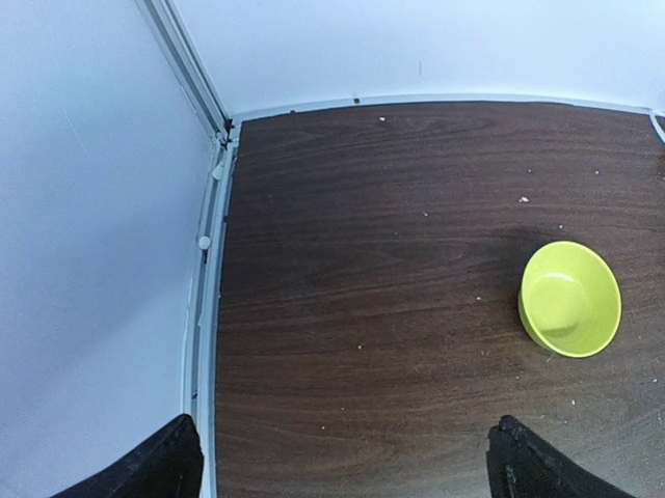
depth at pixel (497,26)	35 cm.
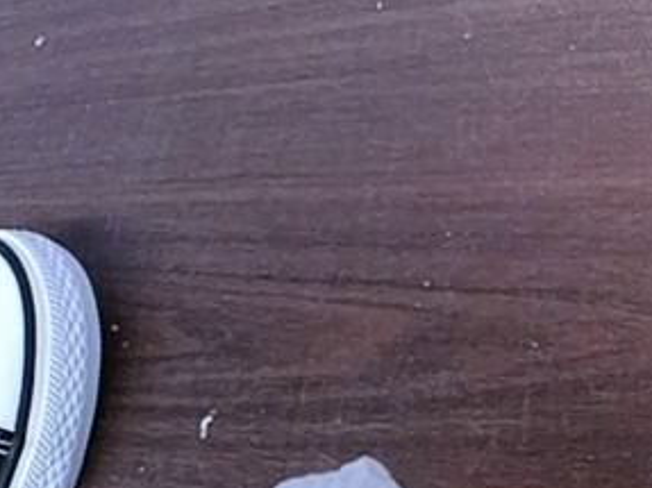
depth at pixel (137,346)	24 cm.
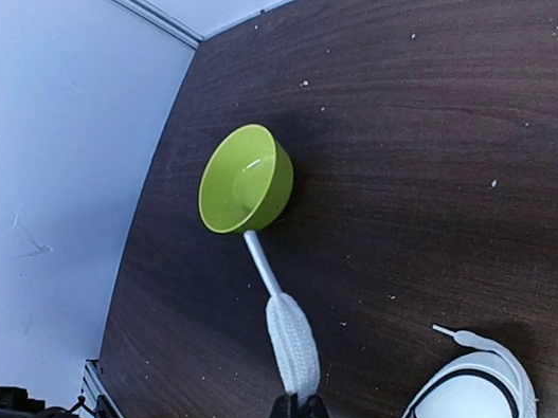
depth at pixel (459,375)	17 cm.
